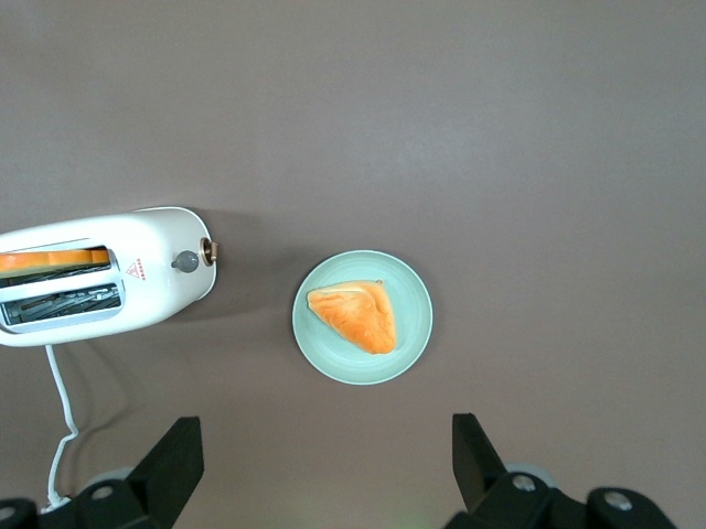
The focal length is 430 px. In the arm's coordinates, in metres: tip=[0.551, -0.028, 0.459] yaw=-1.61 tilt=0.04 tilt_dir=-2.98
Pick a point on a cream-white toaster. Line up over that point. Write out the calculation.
Cream-white toaster: pixel (103, 277)
Where the gripper would land: (350, 250)
Offset right in the picture ≈ -0.264 m
Offset up in the picture ≈ -0.004 m
Picture right, in the arm's axes = (cos(yaw), sin(yaw)) = (cos(-1.61), sin(-1.61)) = (-0.039, -0.999)
Picture up, in the arm's axes = (-sin(yaw), cos(yaw)) = (0.999, -0.039)
Move = offset right · picture right + offset up · picture up = -0.264 · (-0.039, -0.999) + (-0.004) · (0.999, -0.039) = (0.006, 0.264) m
Target = tip + move = (0.551, -0.028) + (0.006, 0.264) = (0.557, 0.236) m
Length of the move = √(0.006² + 0.264²) = 0.264 m
Lined up to begin with (within 0.02 m)? 0.264 ≥ 0.02, so no
